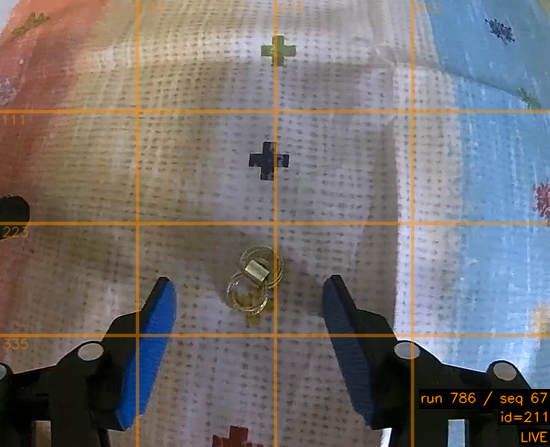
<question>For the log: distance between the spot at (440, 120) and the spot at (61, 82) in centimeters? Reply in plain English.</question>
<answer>Around 20.4 centimetres, point to point.</answer>
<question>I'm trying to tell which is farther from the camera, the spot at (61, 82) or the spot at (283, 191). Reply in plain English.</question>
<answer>The spot at (61, 82), I'd say.</answer>
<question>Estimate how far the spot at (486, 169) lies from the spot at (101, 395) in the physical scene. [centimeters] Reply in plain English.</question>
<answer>roughly 16.5 centimetres</answer>
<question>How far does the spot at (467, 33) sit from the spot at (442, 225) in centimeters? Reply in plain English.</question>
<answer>About 12.2 centimetres.</answer>
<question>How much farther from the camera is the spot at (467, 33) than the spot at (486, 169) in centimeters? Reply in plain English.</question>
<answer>About 2.2 centimetres further away.</answer>
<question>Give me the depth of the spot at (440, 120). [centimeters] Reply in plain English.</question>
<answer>Estimated at 13.9 centimetres.</answer>
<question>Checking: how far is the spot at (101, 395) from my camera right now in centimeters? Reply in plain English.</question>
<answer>Approximately 6.5 centimetres.</answer>
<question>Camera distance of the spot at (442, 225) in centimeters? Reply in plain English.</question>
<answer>Roughly 13.0 centimetres from the viewpoint.</answer>
